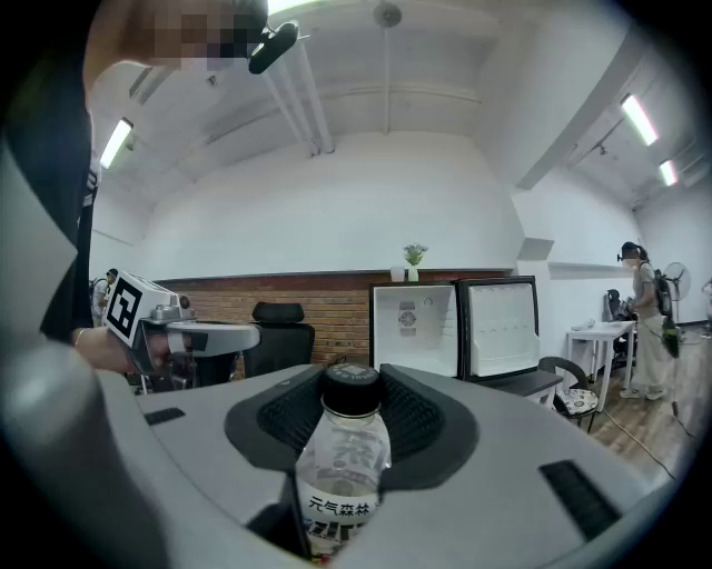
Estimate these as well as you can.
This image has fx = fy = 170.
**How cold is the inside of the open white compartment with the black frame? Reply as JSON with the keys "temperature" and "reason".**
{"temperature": null, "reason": "A photo can't show how cold it is inside."}

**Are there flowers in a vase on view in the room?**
Yes, there is a small vase of flowers in the background.

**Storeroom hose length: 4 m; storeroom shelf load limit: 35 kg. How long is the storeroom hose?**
4 m

**Find the distance between the fridge at x=413, y=329 and the camera. Answer in a sentence.**
It's roughly 0.91 m from the lens.

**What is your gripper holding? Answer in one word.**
Bottle

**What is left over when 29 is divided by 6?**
A remainder of 5

